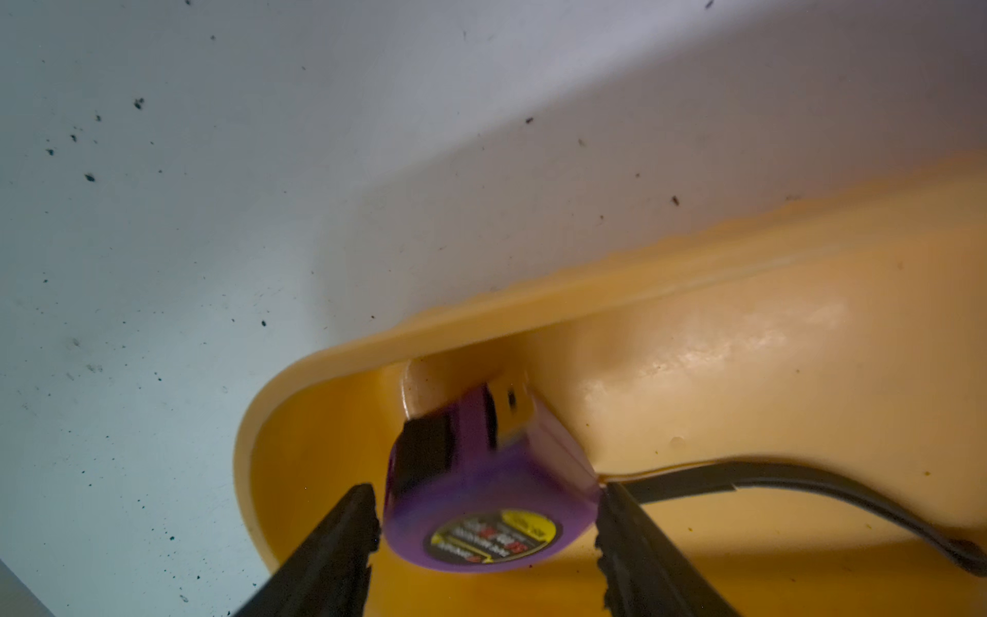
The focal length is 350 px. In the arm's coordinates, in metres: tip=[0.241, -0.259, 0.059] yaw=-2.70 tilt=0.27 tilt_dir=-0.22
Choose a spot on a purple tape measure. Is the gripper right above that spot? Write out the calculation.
Purple tape measure: at (481, 496)
Spot straight below the gripper: (489, 494)
Gap right in the image ≈ -0.002 m
Gap up in the image ≈ -0.001 m
Image right, in the arm's axes = (cos(yaw), sin(yaw)) = (cos(-2.70), sin(-2.70)) = (-0.904, -0.427)
Image up, in the arm's axes = (-sin(yaw), cos(yaw)) = (0.427, -0.904)
Move = gap right * image right + gap up * image up = -0.002 * (-0.904, -0.427) + (-0.001) * (0.427, -0.904) = (0.001, 0.002) m
New position = tip + move = (0.241, -0.259) + (0.001, 0.002) = (0.242, -0.257) m
Length of the move = sqrt(0.001^2 + 0.002^2) = 0.002 m
Lined up (within 0.02 m)? 0.002 < 0.02, so yes
